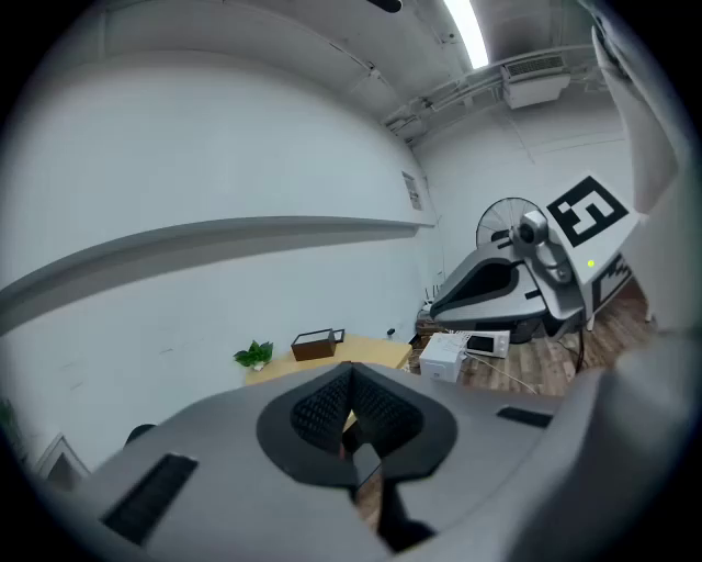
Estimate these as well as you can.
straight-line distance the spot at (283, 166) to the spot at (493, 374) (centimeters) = 225.2
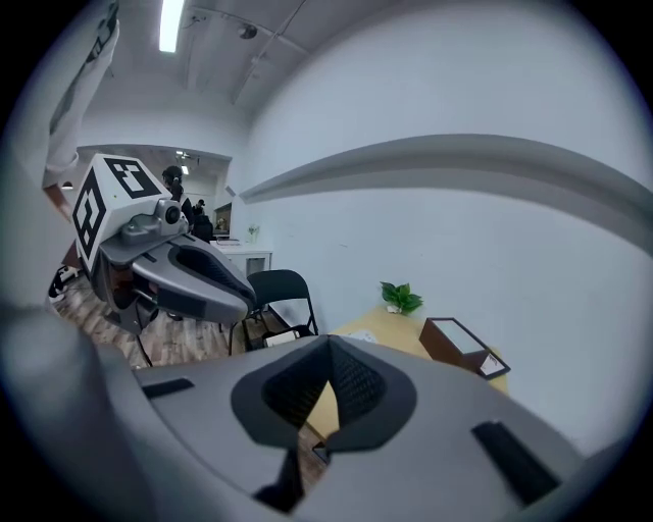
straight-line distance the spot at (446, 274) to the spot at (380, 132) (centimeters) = 69.7
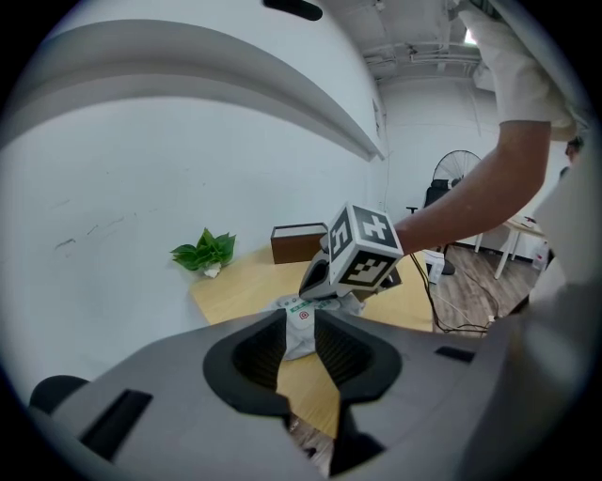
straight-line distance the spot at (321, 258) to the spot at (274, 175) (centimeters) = 50.7
